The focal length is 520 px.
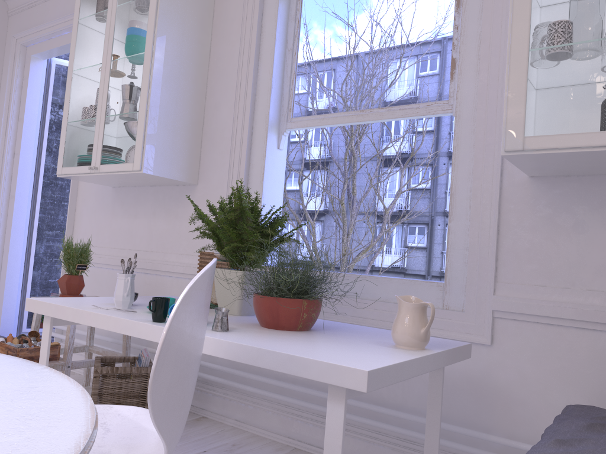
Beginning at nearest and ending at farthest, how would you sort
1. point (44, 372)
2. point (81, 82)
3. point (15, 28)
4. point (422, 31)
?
point (44, 372) < point (422, 31) < point (81, 82) < point (15, 28)

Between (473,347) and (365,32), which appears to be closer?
(473,347)

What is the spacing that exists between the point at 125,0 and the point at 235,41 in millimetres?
653

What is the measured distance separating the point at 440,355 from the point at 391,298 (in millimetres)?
768

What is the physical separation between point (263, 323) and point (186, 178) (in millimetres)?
1457

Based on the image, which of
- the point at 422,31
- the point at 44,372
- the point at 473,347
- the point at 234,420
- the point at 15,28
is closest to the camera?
the point at 44,372

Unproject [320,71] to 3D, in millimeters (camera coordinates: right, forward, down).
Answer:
(93, 2781, -823)

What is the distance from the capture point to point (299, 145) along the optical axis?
6.85 m

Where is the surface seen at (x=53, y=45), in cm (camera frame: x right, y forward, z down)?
(-201, 423, -146)

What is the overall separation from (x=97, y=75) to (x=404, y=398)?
2408 mm

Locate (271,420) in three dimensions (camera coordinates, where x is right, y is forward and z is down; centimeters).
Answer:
(-15, 254, 94)

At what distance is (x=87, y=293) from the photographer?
11.7ft

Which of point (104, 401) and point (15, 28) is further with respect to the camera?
point (15, 28)

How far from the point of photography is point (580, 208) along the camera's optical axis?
6.14 ft

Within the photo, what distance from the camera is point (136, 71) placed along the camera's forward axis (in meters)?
2.81

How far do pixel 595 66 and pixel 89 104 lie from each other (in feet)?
8.52

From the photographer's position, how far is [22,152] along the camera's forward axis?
173 inches

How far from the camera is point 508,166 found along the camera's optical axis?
203cm

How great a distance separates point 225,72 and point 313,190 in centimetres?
373

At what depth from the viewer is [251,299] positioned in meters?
2.04

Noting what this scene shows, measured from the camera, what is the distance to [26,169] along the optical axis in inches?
174

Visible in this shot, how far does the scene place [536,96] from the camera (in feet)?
5.30

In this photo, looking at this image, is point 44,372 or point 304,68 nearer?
point 44,372
